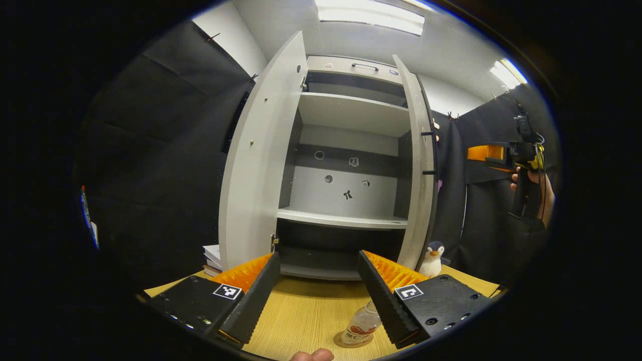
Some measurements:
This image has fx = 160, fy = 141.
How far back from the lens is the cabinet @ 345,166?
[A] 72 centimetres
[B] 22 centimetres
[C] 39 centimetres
[A] 72 centimetres
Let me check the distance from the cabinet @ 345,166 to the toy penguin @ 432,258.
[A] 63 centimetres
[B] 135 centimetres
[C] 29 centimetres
[A] 63 centimetres
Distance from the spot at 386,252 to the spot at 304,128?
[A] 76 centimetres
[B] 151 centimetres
[A] 76 centimetres
